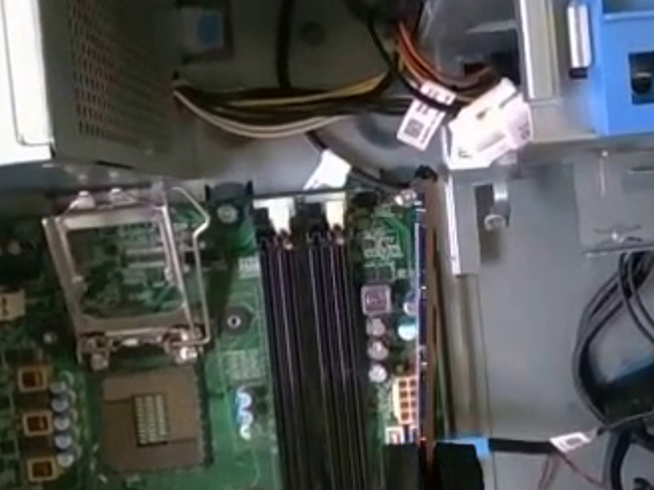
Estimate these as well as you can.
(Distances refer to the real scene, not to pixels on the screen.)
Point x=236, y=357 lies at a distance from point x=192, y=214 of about six centimetres.
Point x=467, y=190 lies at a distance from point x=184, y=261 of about twelve centimetres.
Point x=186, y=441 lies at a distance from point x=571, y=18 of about twenty-three centimetres.
